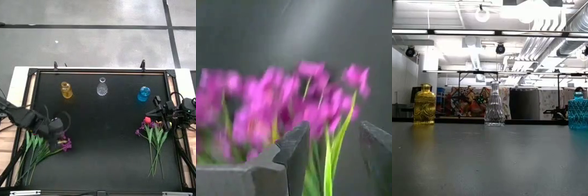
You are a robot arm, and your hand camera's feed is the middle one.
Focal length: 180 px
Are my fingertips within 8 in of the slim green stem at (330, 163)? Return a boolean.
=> True
